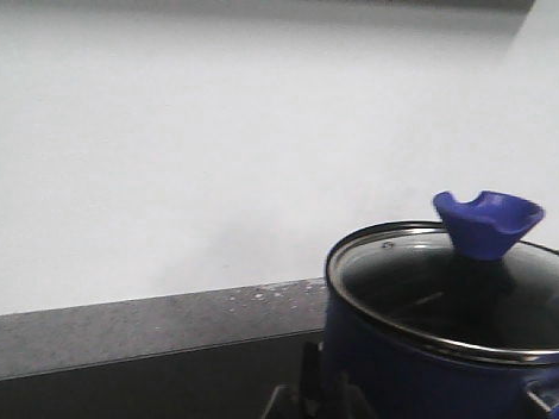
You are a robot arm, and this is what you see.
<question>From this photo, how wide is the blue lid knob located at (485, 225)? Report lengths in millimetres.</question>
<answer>45</answer>
